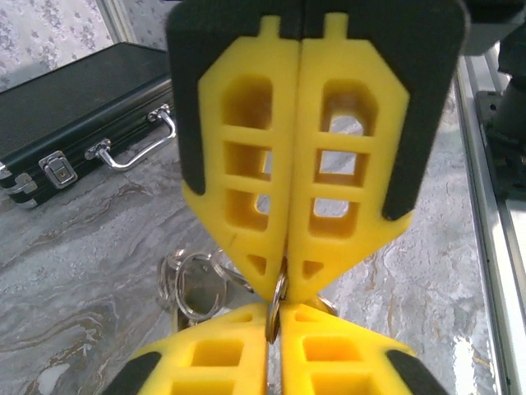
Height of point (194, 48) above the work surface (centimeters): 21.6
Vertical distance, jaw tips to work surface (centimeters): 14.8
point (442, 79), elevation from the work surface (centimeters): 21.0
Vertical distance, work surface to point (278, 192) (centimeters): 18.8
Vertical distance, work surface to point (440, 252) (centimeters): 0.0
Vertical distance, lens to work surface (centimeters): 23.8
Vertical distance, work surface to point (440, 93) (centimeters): 20.8
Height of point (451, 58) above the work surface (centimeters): 21.3
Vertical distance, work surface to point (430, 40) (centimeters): 21.6
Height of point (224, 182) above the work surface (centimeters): 18.9
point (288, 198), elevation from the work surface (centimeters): 18.6
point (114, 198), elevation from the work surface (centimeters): 0.0
